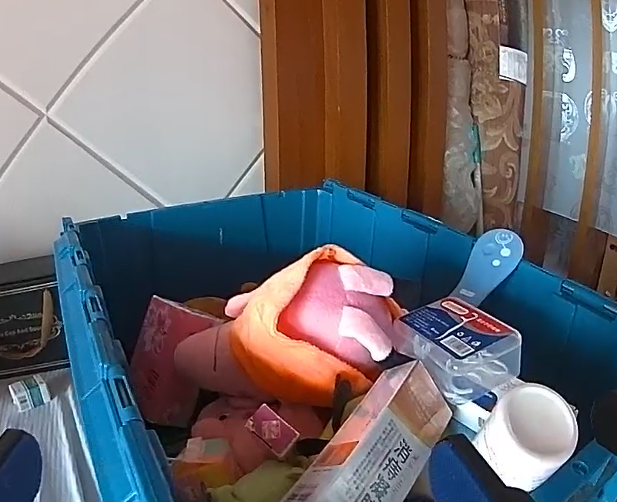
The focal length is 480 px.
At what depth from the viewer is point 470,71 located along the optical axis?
119.6cm

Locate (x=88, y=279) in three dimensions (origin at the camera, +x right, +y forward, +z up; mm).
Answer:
(-182, 365, -22)

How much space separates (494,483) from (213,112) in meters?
0.938

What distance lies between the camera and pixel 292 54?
0.882 m

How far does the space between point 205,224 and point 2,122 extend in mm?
441

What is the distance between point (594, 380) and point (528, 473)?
0.243 metres

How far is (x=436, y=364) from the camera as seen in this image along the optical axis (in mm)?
281

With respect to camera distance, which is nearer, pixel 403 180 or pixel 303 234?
pixel 303 234

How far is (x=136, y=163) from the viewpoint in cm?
86.9

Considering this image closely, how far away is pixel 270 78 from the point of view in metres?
0.889

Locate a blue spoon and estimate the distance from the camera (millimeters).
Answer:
(492, 256), 445 millimeters

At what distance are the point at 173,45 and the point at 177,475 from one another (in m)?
0.813

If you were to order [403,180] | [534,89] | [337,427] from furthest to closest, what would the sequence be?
[534,89] → [403,180] → [337,427]

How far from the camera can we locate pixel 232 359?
0.351m

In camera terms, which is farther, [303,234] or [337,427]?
[303,234]

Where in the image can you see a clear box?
(461, 341)

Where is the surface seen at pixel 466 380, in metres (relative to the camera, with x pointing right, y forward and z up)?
(0.097, 0.266, -0.075)

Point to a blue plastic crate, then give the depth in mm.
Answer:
(111, 433), 213 mm

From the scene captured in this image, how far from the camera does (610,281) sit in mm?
2646

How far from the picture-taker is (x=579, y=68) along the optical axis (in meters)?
1.224

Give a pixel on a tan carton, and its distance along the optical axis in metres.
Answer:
(357, 480), 0.212 metres

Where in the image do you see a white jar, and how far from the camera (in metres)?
(531, 433), 0.183 metres
